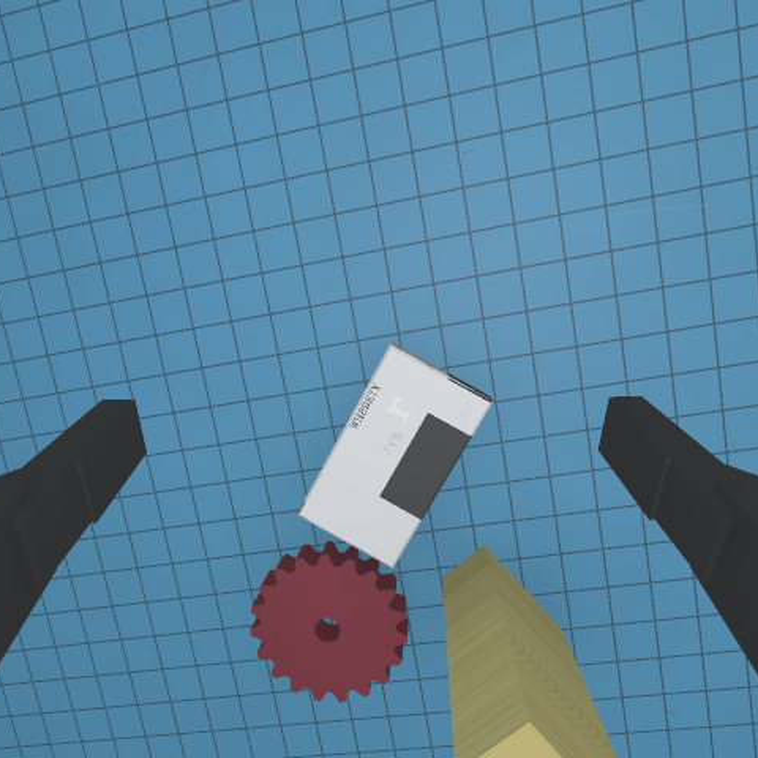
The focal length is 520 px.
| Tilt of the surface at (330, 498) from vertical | 90° |
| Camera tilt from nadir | 9° |
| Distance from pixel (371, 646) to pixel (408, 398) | 7.9 centimeters |
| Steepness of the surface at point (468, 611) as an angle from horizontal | 90° |
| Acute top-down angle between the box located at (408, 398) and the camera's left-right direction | 61° |
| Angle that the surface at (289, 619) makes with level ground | 0° |
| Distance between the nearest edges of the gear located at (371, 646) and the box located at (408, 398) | 0.4 centimeters |
